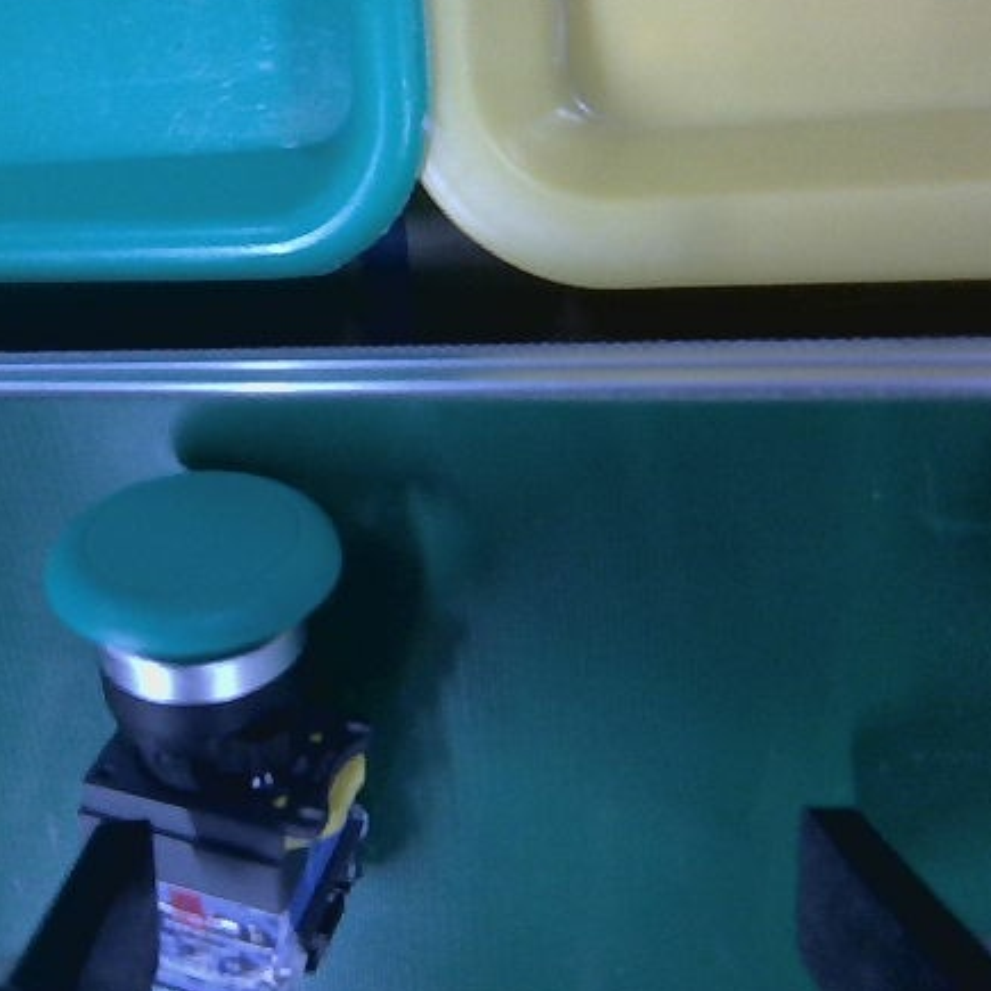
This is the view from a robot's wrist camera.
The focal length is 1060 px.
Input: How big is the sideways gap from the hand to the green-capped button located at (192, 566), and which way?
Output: Seen from the wrist camera, the green-capped button located at (192, 566) is offset from the fingertips by 3.9 centimeters left.
